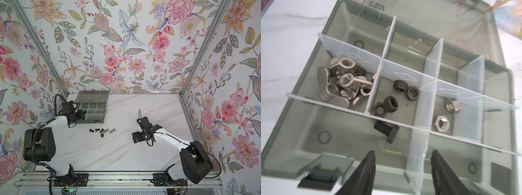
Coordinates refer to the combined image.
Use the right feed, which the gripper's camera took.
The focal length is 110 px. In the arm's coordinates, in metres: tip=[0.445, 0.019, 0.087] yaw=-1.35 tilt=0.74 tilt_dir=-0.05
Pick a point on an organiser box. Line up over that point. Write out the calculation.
Organiser box: at (274, 169)
Where the gripper would land: (390, 143)
Gap right in the image ~ -0.110 m
Gap up in the image ~ -0.010 m
Image right, in the arm's axes = (cos(yaw), sin(yaw)) = (cos(-1.35), sin(-1.35)) = (0.219, -0.976)
Image up, in the arm's axes = (-sin(yaw), cos(yaw)) = (0.976, 0.219)
Move = gap right * image right + gap up * image up = -0.110 * (0.219, -0.976) + (-0.010) * (0.976, 0.219) = (-0.034, 0.105) m
New position = tip + move = (0.445, 0.019) + (-0.034, 0.105) = (0.411, 0.124) m
Length of the move = sqrt((-0.034)**2 + 0.105**2) = 0.110 m
Lined up to begin with (within 0.02 m)? 0.110 >= 0.02, so no
